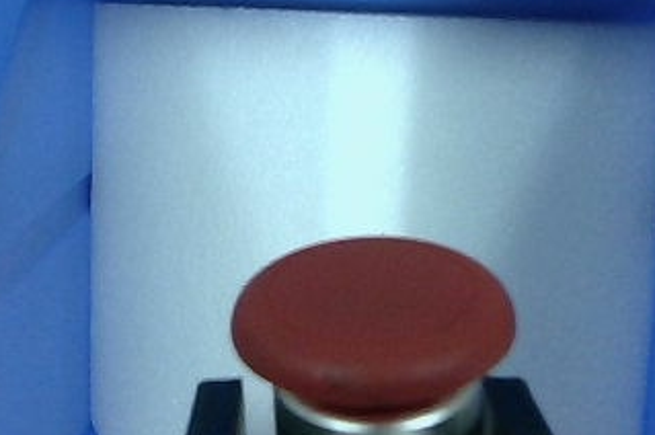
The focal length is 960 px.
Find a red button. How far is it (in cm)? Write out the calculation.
Pixel: (374, 327)
Edges: (233, 329), (514, 329)
Size in pixels = 514 − 233 = 281 px
True size ≈ 4.1 cm
Depth = focal length × true size / size in pixels = 960 × 4.1 / 281 = 14.0 cm
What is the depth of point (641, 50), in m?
0.282
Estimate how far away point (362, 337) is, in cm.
13.4
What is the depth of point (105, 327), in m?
0.298
